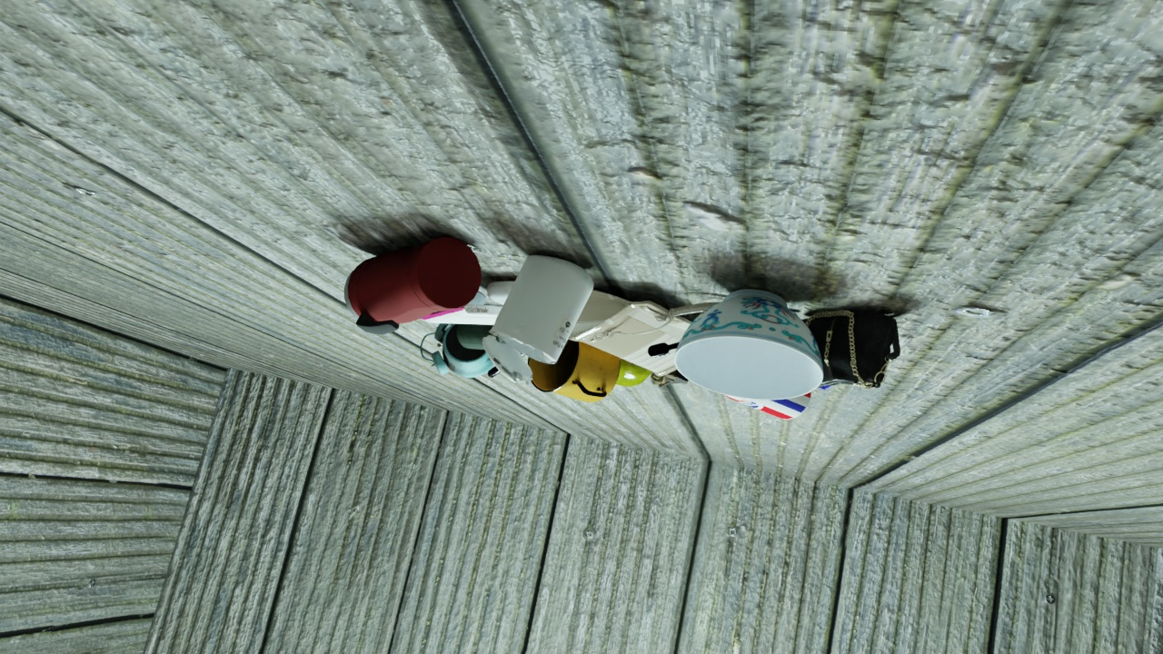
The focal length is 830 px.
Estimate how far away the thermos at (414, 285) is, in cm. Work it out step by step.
Edges: (348, 303), (478, 261)
Physical span across the view ≈ 15.3 cm
Span in the image = √((478 - 348)² + (303 - 261)²) = 137 px
Distance from the camera = focal length × physical span / span in the image = 830 × 15.3 / 137 = 92.7 cm
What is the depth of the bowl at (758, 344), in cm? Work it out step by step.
Edges: (674, 359), (822, 360)
Physical span across the view ≈ 14.7 cm
Span in the image = √((822 - 674)² + (360 - 359)²) = 148 px
Distance from the camera = focal length × physical span / span in the image = 830 × 14.7 / 148 = 82.4 cm
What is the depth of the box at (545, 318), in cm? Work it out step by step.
Edges: (569, 261), (509, 377)
Physical span across the view ≈ 13.6 cm
Span in the image = √((569 - 509)² + (377 - 261)²) = 131 px
Distance from the camera = focal length × physical span / span in the image = 830 × 13.6 / 131 = 86.2 cm
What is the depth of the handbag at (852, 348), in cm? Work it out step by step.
Edges: (807, 326), (897, 326)
Physical span across the view ≈ 9.0 cm
Span in the image = 897 - 807 = 90 px
Distance from the camera = focal length × physical span / span in the image = 830 × 9.0 / 90 = 83.0 cm
